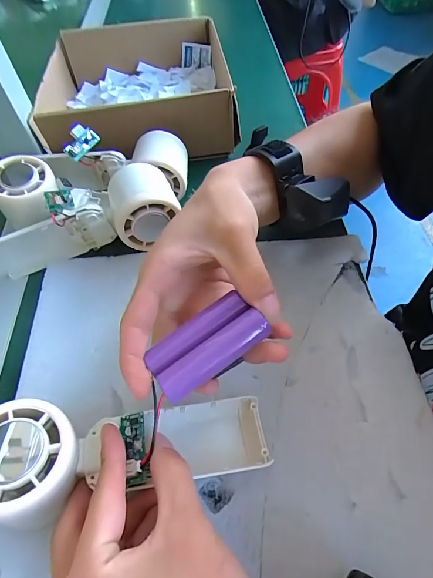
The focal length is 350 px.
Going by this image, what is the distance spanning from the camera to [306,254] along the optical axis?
31.4 centimetres

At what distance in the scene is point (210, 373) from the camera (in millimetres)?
188

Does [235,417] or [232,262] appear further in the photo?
[235,417]

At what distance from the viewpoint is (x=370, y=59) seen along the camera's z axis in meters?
1.991

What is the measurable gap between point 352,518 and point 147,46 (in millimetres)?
558

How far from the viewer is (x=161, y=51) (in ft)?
1.584

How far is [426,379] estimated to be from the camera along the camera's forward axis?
0.302 metres

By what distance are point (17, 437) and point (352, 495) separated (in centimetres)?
18.9

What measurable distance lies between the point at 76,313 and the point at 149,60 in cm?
39.6

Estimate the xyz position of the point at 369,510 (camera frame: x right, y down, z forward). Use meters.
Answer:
(0.088, 0.127, 0.202)

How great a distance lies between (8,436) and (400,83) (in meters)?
0.370

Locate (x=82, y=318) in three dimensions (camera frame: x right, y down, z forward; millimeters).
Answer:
(-109, 24, 286)

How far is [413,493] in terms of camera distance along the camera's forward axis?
0.205 m

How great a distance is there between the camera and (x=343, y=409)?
0.767 feet

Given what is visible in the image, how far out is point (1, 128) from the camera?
342 mm

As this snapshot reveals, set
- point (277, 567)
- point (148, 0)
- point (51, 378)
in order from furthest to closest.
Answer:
point (148, 0)
point (51, 378)
point (277, 567)

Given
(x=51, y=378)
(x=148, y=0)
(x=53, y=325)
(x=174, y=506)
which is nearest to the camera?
(x=174, y=506)

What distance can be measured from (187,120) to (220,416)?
0.292 metres

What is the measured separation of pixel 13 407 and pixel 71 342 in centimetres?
8.4

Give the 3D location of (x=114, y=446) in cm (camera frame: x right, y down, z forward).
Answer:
(-5.5, 8.4, 18.9)

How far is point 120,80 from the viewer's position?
1.554 ft

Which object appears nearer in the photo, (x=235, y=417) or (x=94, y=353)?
(x=235, y=417)

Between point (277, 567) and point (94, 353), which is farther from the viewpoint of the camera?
point (94, 353)
